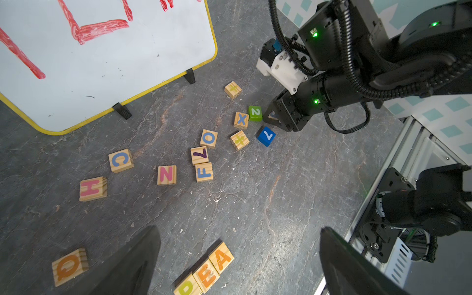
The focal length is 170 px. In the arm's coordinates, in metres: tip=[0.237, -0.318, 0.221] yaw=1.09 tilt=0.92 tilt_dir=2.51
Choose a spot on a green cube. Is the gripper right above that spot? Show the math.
Green cube: at (254, 110)
Spot straight below the gripper: (213, 228)
Gap right in the image ≈ 0.078 m
Gap up in the image ≈ 0.225 m
Image right, in the arm's axes = (cos(yaw), sin(yaw)) = (cos(1.09), sin(1.09)) = (0.462, 0.887)
Image up, in the arm's axes = (-sin(yaw), cos(yaw)) = (-0.887, 0.462)
Move = gap right × image right + gap up × image up = 0.078 × (0.462, 0.887) + 0.225 × (-0.887, 0.462) = (-0.164, 0.173) m
Target = tip + move = (0.237, -0.318) + (-0.164, 0.173) = (0.073, -0.145) m
Length of the move = √((-0.164)² + 0.173²) = 0.238 m
Lined up (within 0.02 m)? 0.238 ≥ 0.02, so no
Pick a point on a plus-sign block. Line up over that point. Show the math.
Plus-sign block: at (233, 90)
Spot straight below the gripper: (213, 228)
Gap right in the image ≈ 0.028 m
Gap up in the image ≈ 0.268 m
Image right, in the arm's axes = (cos(yaw), sin(yaw)) = (cos(1.09), sin(1.09)) = (0.462, 0.887)
Image up, in the arm's axes = (-sin(yaw), cos(yaw)) = (-0.887, 0.462)
Move = gap right × image right + gap up × image up = 0.028 × (0.462, 0.887) + 0.268 × (-0.887, 0.462) = (-0.225, 0.149) m
Target = tip + move = (0.237, -0.318) + (-0.225, 0.149) = (0.012, -0.169) m
Length of the move = √((-0.225)² + 0.149²) = 0.270 m
Lined up already (within 0.02 m)? 0.270 ≥ 0.02, so no
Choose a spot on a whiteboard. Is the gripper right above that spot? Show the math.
Whiteboard: at (86, 60)
Spot straight below the gripper: (213, 228)
Gap right in the image ≈ -0.215 m
Gap up in the image ≈ 0.220 m
Image right, in the arm's axes = (cos(yaw), sin(yaw)) = (cos(1.09), sin(1.09)) = (0.462, 0.887)
Image up, in the arm's axes = (-sin(yaw), cos(yaw)) = (-0.887, 0.462)
Move = gap right × image right + gap up × image up = -0.215 × (0.462, 0.887) + 0.220 × (-0.887, 0.462) = (-0.294, -0.089) m
Target = tip + move = (0.237, -0.318) + (-0.294, -0.089) = (-0.057, -0.407) m
Length of the move = √((-0.294)² + (-0.089)²) = 0.307 m
Lined up (within 0.02 m)? 0.307 ≥ 0.02, so no
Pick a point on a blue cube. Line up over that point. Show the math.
Blue cube: at (266, 136)
Spot straight below the gripper: (213, 228)
Gap right in the image ≈ 0.101 m
Gap up in the image ≈ 0.165 m
Image right, in the arm's axes = (cos(yaw), sin(yaw)) = (cos(1.09), sin(1.09)) = (0.462, 0.887)
Image up, in the arm's axes = (-sin(yaw), cos(yaw)) = (-0.887, 0.462)
Move = gap right × image right + gap up × image up = 0.101 × (0.462, 0.887) + 0.165 × (-0.887, 0.462) = (-0.100, 0.166) m
Target = tip + move = (0.237, -0.318) + (-0.100, 0.166) = (0.137, -0.152) m
Length of the move = √((-0.100)² + 0.166²) = 0.194 m
Lined up already (within 0.02 m)? 0.194 ≥ 0.02, so no
